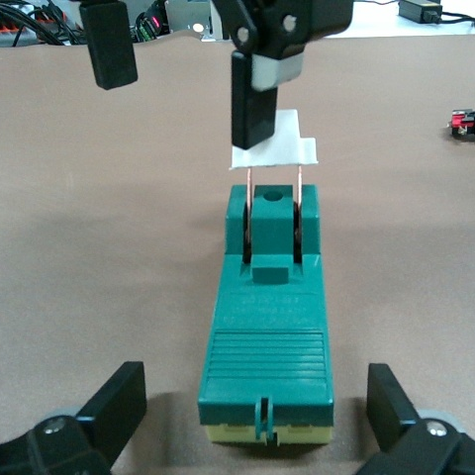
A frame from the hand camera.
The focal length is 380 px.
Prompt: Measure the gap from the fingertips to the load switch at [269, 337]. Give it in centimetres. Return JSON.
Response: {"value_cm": 4.0}

